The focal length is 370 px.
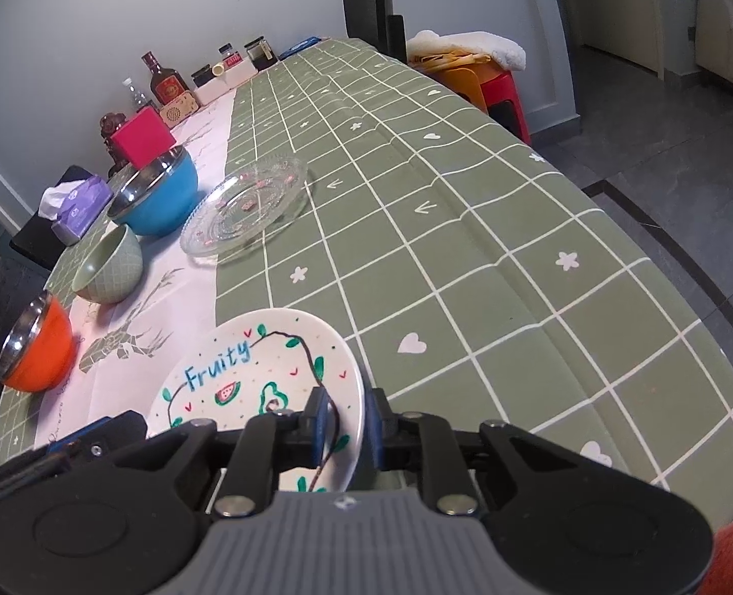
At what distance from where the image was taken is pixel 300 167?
378 millimetres

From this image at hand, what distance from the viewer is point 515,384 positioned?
16.2 centimetres

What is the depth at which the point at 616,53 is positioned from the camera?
5.759 feet

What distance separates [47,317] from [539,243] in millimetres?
466

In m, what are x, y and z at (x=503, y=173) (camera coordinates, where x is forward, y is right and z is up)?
(0.258, 0.101, 0.091)

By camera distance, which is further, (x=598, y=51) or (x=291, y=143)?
(x=598, y=51)

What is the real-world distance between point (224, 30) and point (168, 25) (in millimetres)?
184

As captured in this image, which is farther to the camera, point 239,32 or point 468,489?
point 239,32

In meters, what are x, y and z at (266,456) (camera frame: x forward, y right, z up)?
(0.072, -0.020, -0.033)

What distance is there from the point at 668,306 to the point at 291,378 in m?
0.198

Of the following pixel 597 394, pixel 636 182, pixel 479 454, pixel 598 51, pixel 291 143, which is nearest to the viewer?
pixel 479 454

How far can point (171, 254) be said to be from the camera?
38.8 centimetres

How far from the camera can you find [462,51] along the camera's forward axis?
2.780 feet

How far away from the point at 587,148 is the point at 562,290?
157.8 centimetres

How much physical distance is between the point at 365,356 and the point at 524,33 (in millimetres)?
1510

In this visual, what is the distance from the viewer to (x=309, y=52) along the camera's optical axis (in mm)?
868

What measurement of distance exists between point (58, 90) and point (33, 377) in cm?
114.8

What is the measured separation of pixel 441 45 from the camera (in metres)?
0.870

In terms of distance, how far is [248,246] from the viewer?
0.327 m

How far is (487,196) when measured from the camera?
248 mm

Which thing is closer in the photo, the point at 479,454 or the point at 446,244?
the point at 479,454

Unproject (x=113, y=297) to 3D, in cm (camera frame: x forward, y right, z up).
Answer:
(35.4, -28.0, 0.2)

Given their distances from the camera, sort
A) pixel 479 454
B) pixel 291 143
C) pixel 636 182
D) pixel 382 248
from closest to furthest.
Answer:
pixel 479 454
pixel 382 248
pixel 291 143
pixel 636 182
